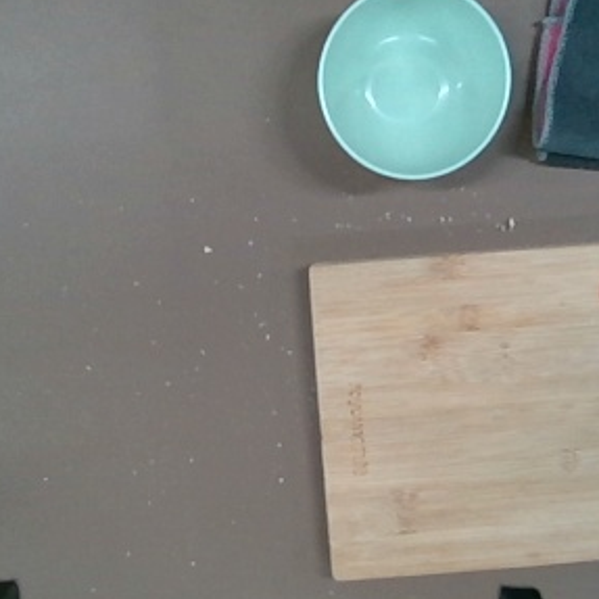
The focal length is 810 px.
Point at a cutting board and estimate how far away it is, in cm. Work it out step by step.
Pixel: (478, 414)
Edge pixels: (541, 249), (564, 561)
Span in pixels = sqrt((564 - 541)**2 + (561 - 249)**2) = 313 px
Actual span ~ 23.6 cm
Depth = focal length * actual span / span in pixels = 810 * 23.6 / 313 = 61.1 cm
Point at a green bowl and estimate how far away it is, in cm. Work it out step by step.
Pixel: (414, 59)
Edge pixels: (318, 80), (510, 80)
Span in pixels = 510 - 318 = 192 px
Actual span ~ 12.0 cm
Depth = focal length * actual span / span in pixels = 810 * 12.0 / 192 = 50.6 cm
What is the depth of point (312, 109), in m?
0.554
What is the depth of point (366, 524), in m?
0.594
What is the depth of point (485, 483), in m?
0.589
